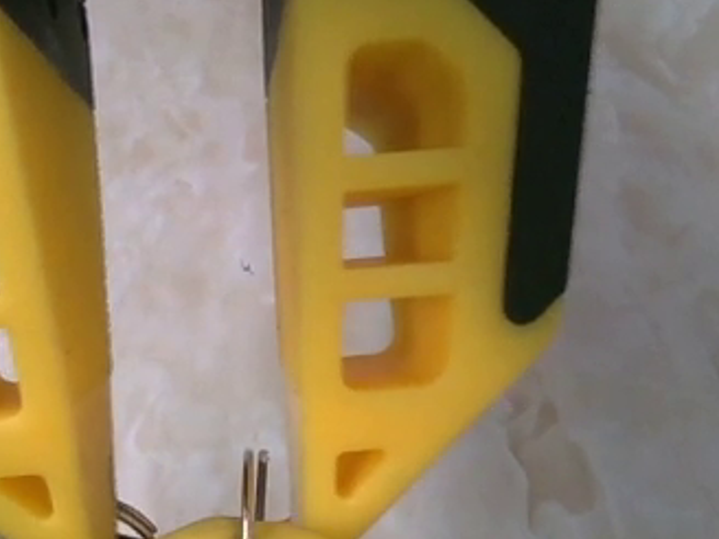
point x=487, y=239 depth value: 3 in
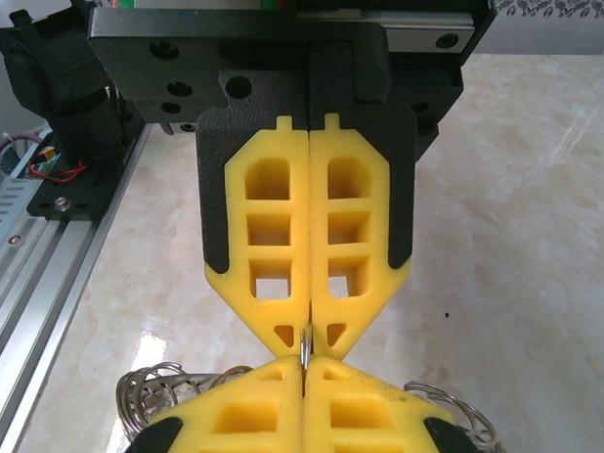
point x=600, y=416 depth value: 10 in
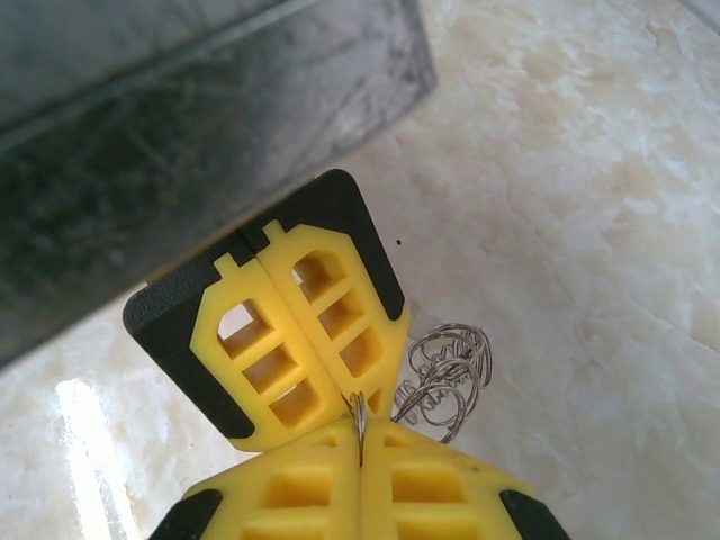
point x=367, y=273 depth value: 4 in
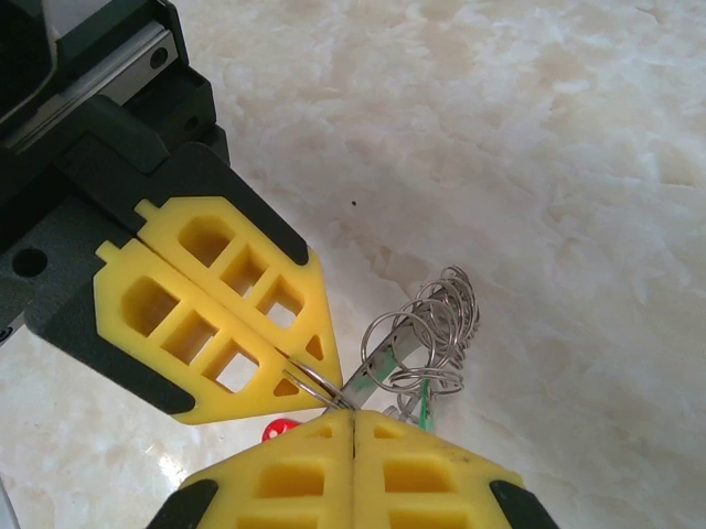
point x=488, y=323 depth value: 10 in
